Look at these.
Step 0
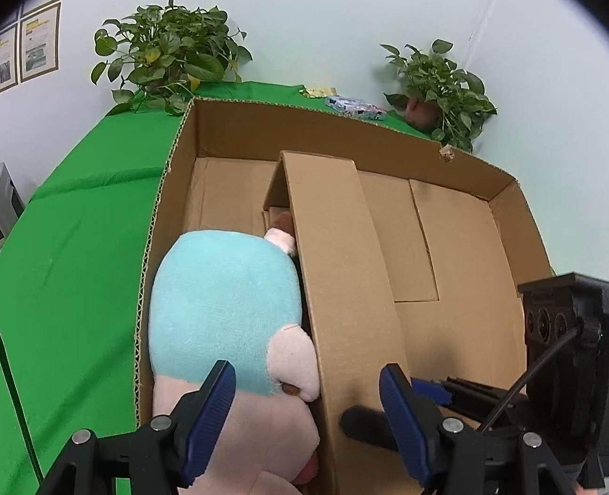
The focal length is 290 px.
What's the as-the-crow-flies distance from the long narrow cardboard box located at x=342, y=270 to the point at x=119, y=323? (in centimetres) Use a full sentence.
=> The actual distance between the long narrow cardboard box located at x=342, y=270 and the point at x=119, y=323 is close to 21.9 centimetres.
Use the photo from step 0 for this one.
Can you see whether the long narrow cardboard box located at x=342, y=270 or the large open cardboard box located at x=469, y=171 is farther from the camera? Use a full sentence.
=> Of the long narrow cardboard box located at x=342, y=270 and the large open cardboard box located at x=469, y=171, the camera is farther from the large open cardboard box.
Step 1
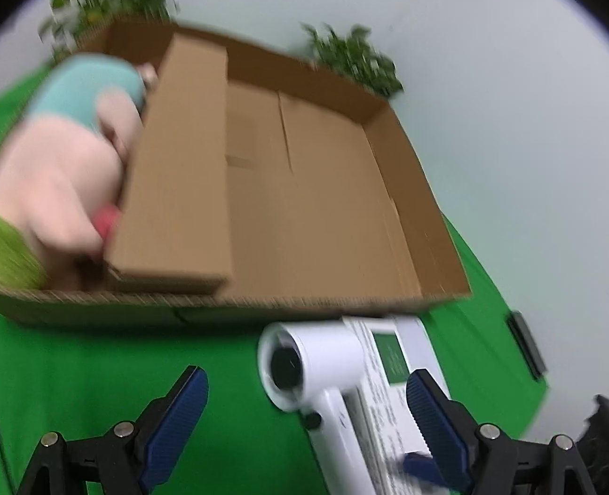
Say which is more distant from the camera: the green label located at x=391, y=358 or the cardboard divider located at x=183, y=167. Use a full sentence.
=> Depth comparison of the green label located at x=391, y=358 and the cardboard divider located at x=183, y=167: the farther is the green label.
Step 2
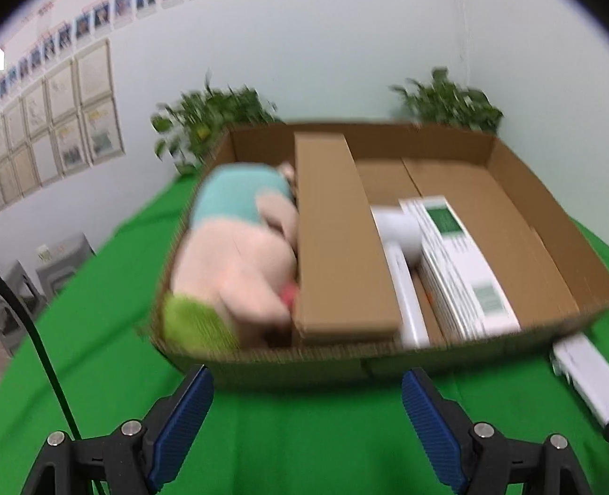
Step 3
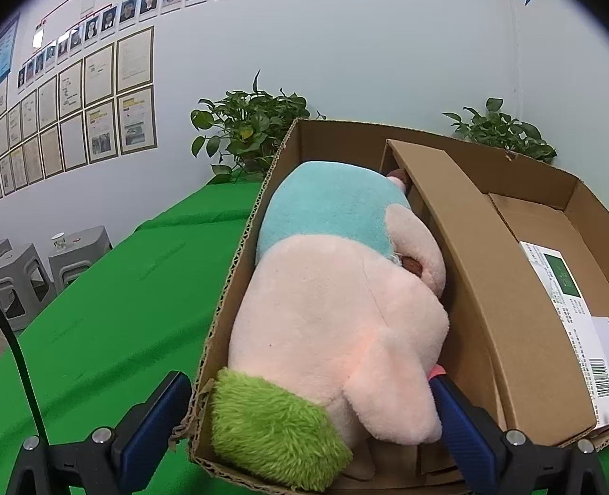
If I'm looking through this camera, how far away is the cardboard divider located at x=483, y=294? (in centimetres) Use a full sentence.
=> From where the picture was taken, the cardboard divider located at x=483, y=294 is about 10.4 centimetres away.
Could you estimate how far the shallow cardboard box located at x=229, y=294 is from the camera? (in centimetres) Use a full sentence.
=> Along the camera's viewing axis, the shallow cardboard box located at x=229, y=294 is 12.1 centimetres out.
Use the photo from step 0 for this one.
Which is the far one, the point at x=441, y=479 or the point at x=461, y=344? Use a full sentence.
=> For the point at x=441, y=479 versus the point at x=461, y=344, the deeper object is the point at x=461, y=344.
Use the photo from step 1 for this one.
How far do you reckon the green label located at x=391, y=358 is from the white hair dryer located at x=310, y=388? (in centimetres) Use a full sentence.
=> The distance of the green label located at x=391, y=358 from the white hair dryer located at x=310, y=388 is about 9.1 centimetres.
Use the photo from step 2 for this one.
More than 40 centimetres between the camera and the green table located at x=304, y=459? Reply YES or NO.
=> NO
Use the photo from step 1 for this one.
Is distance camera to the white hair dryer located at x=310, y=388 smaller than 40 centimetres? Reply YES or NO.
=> YES
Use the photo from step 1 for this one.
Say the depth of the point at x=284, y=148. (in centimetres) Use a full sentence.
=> The distance from the camera to the point at x=284, y=148 is 34.5 centimetres.
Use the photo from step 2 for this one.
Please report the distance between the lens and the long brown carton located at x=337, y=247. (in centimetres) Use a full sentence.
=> The distance from the camera to the long brown carton located at x=337, y=247 is 19.6 centimetres.
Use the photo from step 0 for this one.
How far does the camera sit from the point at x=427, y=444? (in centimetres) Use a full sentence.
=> The point at x=427, y=444 lies at roughly 6.1 centimetres from the camera.
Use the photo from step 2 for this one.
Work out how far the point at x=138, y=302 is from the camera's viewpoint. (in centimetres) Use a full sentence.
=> The z-distance from the camera to the point at x=138, y=302 is 31.6 centimetres.
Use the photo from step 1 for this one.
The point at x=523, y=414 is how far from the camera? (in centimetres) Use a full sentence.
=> The picture puts the point at x=523, y=414 at a depth of 32.8 centimetres.
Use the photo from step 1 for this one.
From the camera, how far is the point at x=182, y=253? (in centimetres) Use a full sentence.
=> From the lens, the point at x=182, y=253 is about 12.9 centimetres away.
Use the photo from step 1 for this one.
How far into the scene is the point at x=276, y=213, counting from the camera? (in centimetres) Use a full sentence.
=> The distance between the lens and the point at x=276, y=213 is 28.5 centimetres.
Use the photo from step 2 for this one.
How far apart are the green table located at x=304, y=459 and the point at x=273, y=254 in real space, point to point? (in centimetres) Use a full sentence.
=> The vector from the green table located at x=304, y=459 to the point at x=273, y=254 has a length of 14.2 centimetres.
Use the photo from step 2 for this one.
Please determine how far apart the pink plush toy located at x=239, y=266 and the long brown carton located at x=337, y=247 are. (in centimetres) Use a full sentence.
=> Going straight from the pink plush toy located at x=239, y=266 to the long brown carton located at x=337, y=247 covers 6.7 centimetres.
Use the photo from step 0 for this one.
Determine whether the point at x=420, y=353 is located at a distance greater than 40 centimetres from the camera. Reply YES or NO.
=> NO
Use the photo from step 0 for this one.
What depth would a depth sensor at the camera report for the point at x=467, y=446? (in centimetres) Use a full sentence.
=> The z-distance from the camera to the point at x=467, y=446 is 5.5 centimetres.
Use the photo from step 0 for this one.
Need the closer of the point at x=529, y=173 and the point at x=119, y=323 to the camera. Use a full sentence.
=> Comparing the point at x=529, y=173 and the point at x=119, y=323, the smaller distance from the camera belongs to the point at x=119, y=323.
